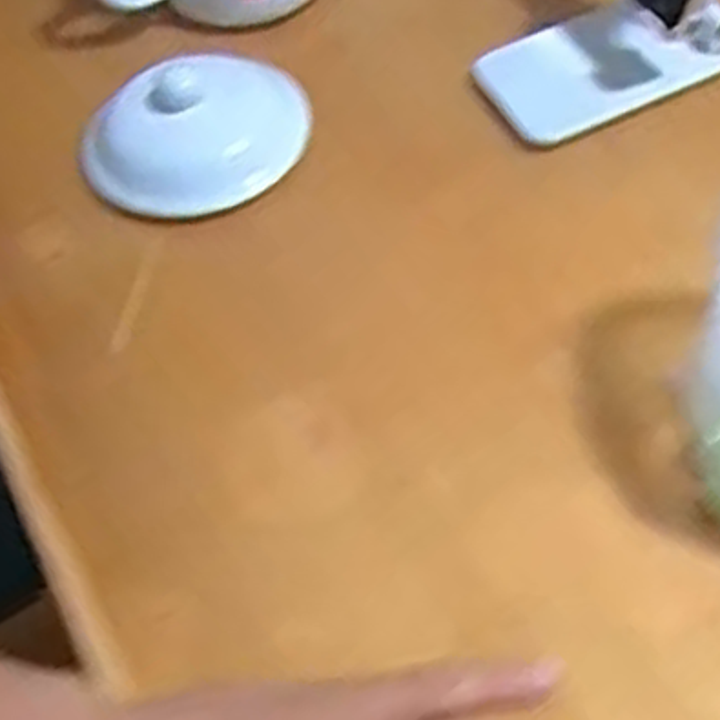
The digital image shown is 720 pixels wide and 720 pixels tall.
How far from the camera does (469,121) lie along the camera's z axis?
0.521m

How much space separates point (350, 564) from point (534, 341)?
0.387 ft

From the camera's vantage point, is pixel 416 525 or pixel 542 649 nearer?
pixel 542 649

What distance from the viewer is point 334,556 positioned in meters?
0.398

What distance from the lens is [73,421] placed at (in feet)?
1.478

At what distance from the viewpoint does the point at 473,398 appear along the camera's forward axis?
438 mm

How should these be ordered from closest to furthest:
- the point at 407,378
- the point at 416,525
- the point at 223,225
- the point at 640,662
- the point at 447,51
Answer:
the point at 640,662
the point at 416,525
the point at 407,378
the point at 223,225
the point at 447,51

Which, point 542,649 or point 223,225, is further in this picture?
point 223,225

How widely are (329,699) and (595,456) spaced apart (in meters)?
0.133

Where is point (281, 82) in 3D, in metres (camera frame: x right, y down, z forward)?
(-0.034, -0.125, 0.535)

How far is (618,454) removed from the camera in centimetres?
41.0

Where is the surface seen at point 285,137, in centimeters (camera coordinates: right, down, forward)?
(-3.2, -9.7, 51.8)

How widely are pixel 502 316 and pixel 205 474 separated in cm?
13.2

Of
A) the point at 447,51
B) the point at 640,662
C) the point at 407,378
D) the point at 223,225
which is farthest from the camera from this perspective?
the point at 447,51

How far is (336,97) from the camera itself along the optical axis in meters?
0.539

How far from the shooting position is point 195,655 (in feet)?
1.243

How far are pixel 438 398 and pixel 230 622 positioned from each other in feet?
0.379

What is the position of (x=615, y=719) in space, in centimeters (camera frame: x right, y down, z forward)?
(7.9, 11.2, 34.9)

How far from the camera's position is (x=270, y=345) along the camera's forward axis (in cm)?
46.3

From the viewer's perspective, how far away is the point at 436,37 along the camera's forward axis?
56.2cm

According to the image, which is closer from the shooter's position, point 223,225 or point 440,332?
point 440,332

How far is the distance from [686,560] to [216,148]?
0.876 feet

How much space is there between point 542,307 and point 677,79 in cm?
14.3
